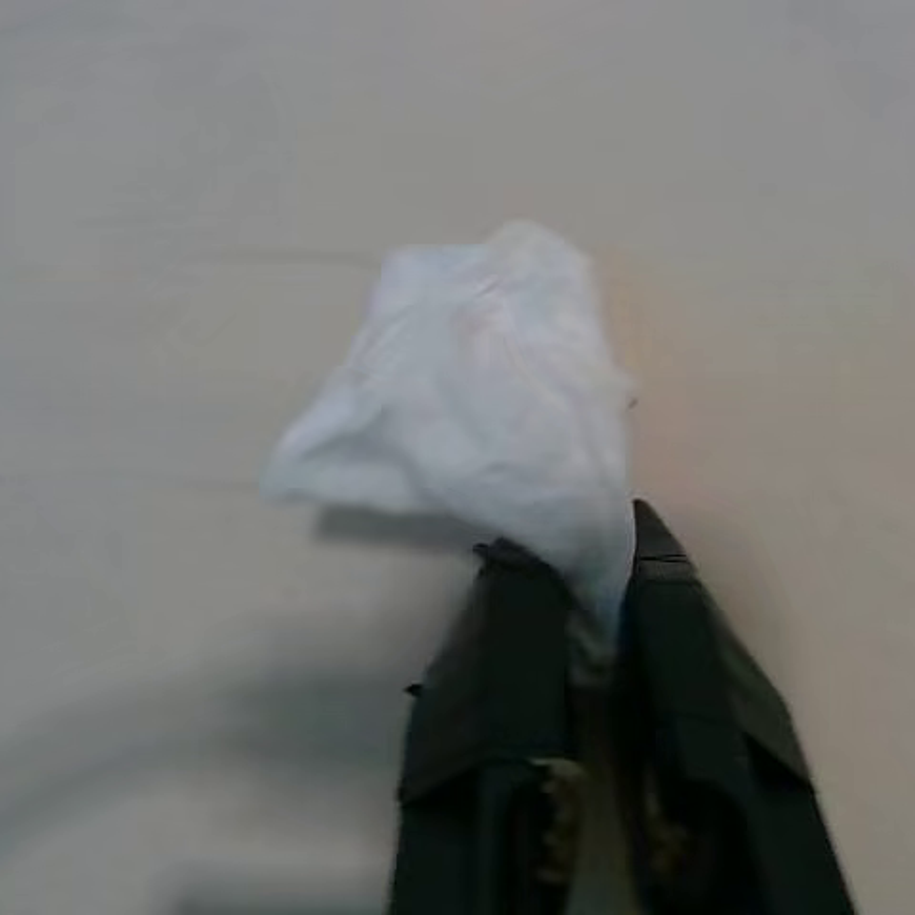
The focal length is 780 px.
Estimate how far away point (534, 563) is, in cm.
7.7
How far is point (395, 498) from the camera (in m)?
0.09
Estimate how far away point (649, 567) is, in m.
0.07
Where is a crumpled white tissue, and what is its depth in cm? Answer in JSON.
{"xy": [467, 405], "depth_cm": 9.4}
